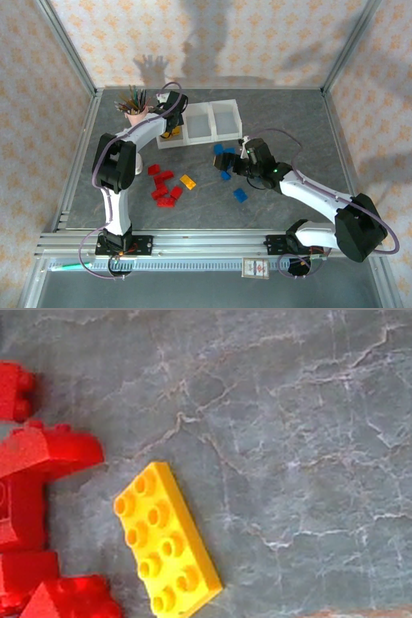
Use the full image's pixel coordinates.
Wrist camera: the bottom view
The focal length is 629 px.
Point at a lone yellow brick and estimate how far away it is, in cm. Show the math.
Pixel: (167, 544)
Edge pixels: (134, 479), (194, 612)
Apparent size = sqrt((194 - 134)^2 + (612 - 479)^2) = 146 px
Actual size: about 6.3 cm
Distance = focal length * actual size / apparent size = 629 * 6.3 / 146 = 27.1 cm
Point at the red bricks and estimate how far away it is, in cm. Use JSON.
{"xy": [31, 559], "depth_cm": 31.5}
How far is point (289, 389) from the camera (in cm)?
24.7
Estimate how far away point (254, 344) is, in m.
0.26
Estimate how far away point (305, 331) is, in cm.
24.6
